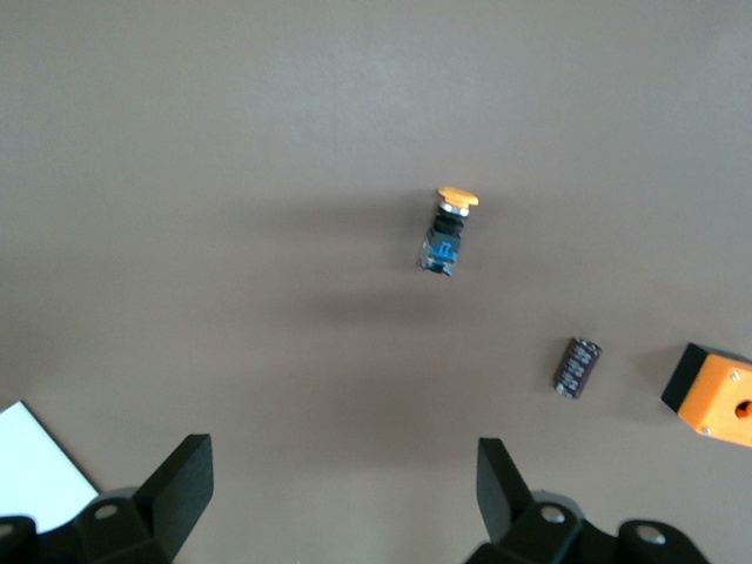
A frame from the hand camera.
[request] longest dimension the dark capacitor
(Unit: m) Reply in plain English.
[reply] At its longest, the dark capacitor measures roughly 0.065m.
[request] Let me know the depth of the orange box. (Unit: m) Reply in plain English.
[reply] The orange box appears at a camera distance of 0.457m.
